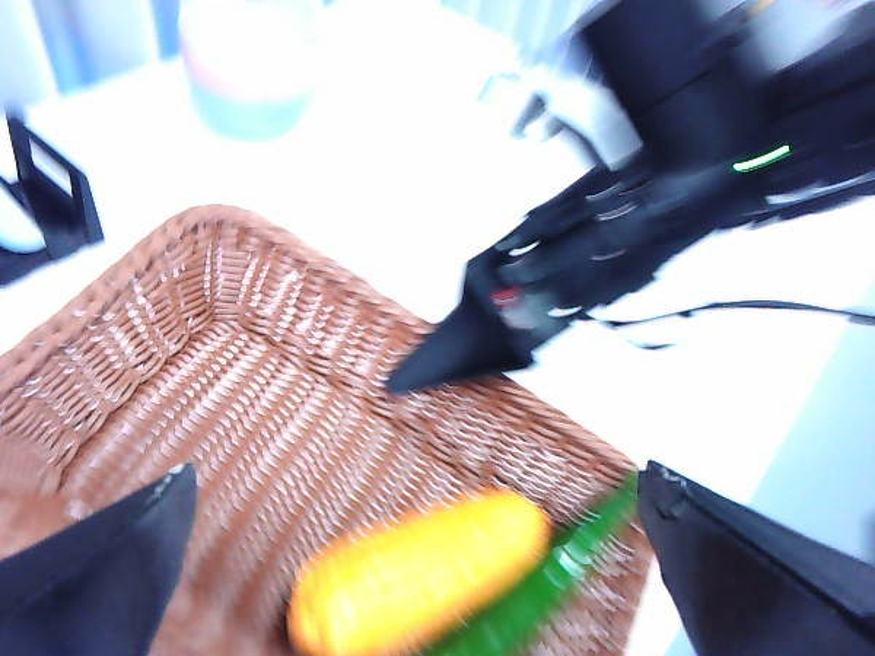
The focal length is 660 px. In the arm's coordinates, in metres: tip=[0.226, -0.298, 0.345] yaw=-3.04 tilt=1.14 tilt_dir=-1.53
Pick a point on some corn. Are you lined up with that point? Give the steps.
Corn: at (416, 580)
Where the gripper would land if lowered vertically: below the picture
Error right in the picture ≈ 0.020 m
Error up in the picture ≈ 0.060 m
Picture right, in the arm's axes = (cos(yaw), sin(yaw)) = (cos(-3.04), sin(-3.04)) = (-0.995, -0.101)
Picture up, in the arm's axes = (-sin(yaw), cos(yaw)) = (0.101, -0.995)
Move = error right × picture right + error up × picture up = 0.020 × (-0.995, -0.101) + 0.060 × (0.101, -0.995) = (-0.014, -0.062) m
New position = tip + move = (0.226, -0.298) + (-0.014, -0.062) = (0.212, -0.360) m
Length of the move = √((-0.014)² + (-0.062)²) = 0.064 m
Lined up (within 0.02 m)? 0.064 ≥ 0.02, so no
